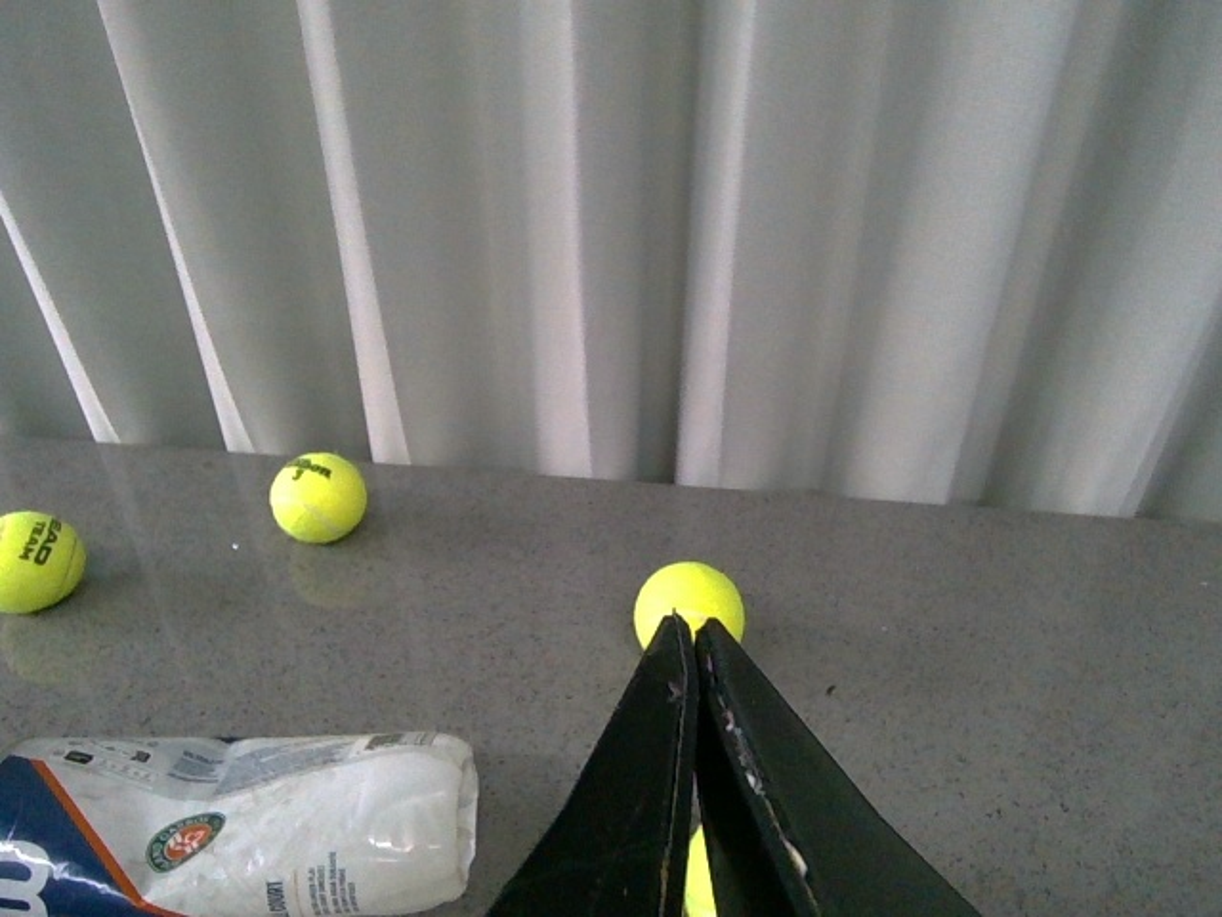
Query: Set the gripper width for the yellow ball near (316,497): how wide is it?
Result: ~6.8 centimetres
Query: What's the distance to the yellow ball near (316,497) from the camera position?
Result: ~55.5 centimetres
